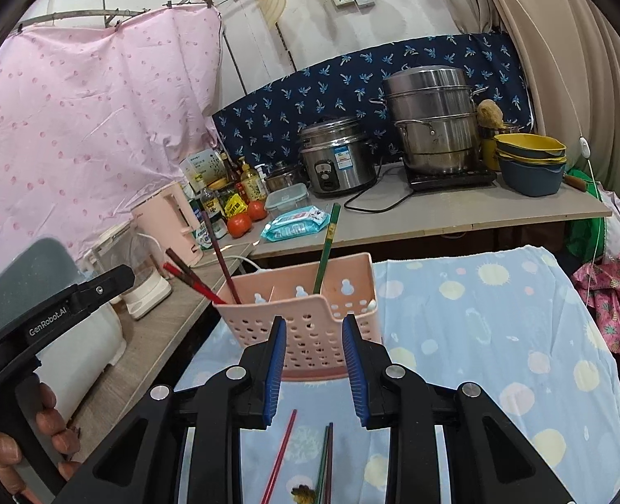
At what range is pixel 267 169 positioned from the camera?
1.230m

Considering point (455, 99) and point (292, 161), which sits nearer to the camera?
point (455, 99)

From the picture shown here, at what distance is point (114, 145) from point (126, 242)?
0.382 meters

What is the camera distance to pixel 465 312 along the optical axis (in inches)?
12.84

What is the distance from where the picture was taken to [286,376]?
326 millimetres

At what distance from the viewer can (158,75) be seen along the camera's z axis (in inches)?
29.26

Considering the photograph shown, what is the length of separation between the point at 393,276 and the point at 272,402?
41.3 cm

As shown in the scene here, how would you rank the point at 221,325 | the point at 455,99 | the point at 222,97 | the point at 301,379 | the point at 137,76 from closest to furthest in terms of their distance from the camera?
the point at 301,379, the point at 221,325, the point at 455,99, the point at 137,76, the point at 222,97

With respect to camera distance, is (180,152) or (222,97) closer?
(180,152)

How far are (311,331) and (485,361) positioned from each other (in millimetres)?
229

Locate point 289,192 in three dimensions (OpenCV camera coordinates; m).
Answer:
(-0.072, -0.207, 0.871)

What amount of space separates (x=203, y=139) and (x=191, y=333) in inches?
38.73

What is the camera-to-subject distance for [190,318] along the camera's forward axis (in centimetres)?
46.6

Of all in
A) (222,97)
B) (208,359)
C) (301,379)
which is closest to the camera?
(301,379)

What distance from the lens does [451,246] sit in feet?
1.819

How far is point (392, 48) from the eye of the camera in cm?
73.2

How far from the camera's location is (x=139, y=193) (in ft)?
2.455

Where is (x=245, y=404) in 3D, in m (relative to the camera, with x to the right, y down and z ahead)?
(-0.020, 0.046, 0.066)

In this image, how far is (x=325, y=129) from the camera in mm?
767

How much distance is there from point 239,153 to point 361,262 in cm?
111.8

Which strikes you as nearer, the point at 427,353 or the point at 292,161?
the point at 427,353

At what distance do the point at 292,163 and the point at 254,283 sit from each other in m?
0.990

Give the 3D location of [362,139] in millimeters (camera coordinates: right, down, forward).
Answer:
(174, -380, 791)
